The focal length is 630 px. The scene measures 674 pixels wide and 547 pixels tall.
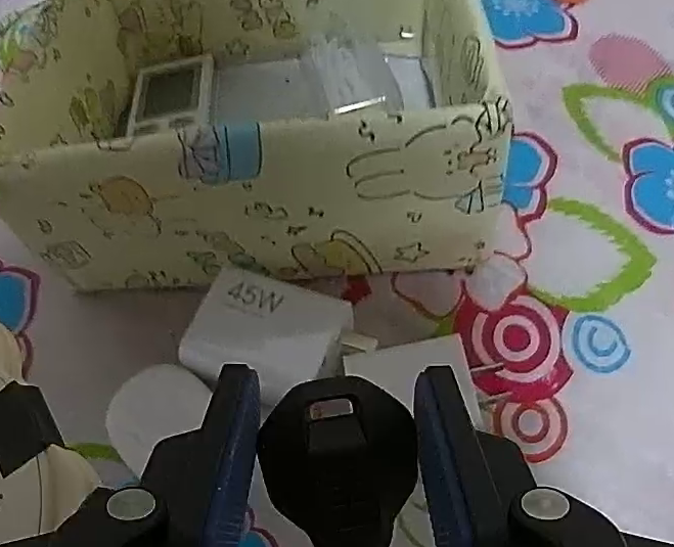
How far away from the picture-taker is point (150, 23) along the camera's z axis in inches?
12.38

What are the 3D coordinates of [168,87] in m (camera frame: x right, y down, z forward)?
(-0.090, -0.098, 0.317)

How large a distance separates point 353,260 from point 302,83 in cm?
12.4

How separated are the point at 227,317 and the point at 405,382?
7.3cm

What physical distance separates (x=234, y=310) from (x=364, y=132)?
91mm

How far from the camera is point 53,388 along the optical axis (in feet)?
0.856

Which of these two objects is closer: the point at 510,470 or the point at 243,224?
the point at 510,470

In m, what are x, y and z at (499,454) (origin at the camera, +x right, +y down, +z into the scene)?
(0.025, 0.028, 0.094)

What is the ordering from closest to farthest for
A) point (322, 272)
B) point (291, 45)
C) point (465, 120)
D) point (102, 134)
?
point (465, 120), point (322, 272), point (102, 134), point (291, 45)

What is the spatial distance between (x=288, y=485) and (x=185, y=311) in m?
0.171

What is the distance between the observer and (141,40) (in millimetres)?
324

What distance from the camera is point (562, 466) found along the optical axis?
0.224 metres

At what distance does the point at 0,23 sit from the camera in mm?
429

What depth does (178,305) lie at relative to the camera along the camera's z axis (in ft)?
0.913

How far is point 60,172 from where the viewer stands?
0.656 ft

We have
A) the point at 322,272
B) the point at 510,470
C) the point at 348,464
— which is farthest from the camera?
the point at 322,272

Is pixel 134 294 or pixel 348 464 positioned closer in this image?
pixel 348 464

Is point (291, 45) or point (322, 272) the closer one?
point (322, 272)

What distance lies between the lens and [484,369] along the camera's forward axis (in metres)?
0.239

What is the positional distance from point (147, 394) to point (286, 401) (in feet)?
0.445

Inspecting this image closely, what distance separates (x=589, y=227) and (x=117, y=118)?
0.249m

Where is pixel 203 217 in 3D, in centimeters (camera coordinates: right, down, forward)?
(-4.9, -2.0, 22.6)

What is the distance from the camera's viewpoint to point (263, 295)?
9.72 inches
